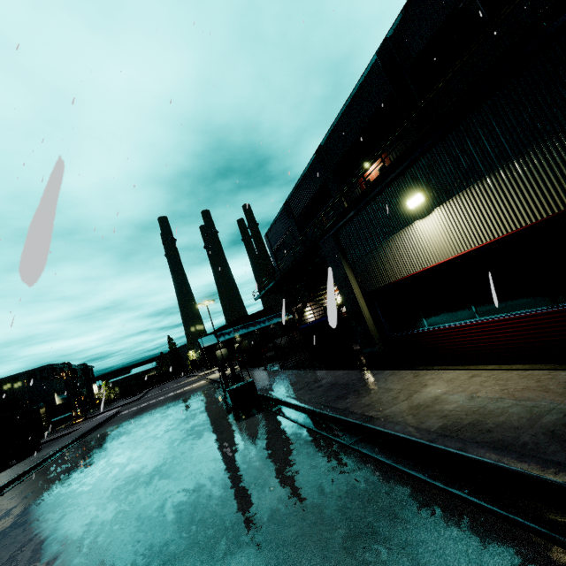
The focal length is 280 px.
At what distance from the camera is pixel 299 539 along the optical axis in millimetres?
3447

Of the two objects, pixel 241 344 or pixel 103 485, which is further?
pixel 241 344

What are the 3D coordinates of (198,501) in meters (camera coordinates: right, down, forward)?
(-1.59, 4.11, 5.31)

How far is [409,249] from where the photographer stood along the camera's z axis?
7629 millimetres

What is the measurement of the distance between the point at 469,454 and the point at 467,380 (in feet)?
8.97

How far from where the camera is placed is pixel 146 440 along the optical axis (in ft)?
41.6

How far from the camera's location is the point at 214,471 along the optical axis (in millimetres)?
6453

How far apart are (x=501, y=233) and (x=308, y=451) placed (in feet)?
19.0

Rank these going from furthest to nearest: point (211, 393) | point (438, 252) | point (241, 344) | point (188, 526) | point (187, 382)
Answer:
point (241, 344) > point (187, 382) > point (211, 393) > point (438, 252) > point (188, 526)

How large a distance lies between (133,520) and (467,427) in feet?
20.6

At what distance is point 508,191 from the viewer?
5.27m

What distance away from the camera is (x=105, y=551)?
4758 millimetres

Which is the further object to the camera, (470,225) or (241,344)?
(241,344)

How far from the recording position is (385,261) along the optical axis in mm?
8516

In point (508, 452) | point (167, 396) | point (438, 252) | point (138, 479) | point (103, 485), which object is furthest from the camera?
point (167, 396)

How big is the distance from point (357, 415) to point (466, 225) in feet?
15.3

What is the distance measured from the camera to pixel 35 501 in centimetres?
928

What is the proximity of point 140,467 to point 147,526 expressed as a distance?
4.58 m

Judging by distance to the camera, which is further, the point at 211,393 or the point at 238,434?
the point at 211,393

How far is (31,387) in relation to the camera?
243ft

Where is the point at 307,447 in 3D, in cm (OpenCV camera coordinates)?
(51, 347, 599)

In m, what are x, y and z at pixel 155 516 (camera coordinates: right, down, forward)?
(-2.41, 4.41, 5.34)

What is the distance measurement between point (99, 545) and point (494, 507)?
6.30 m
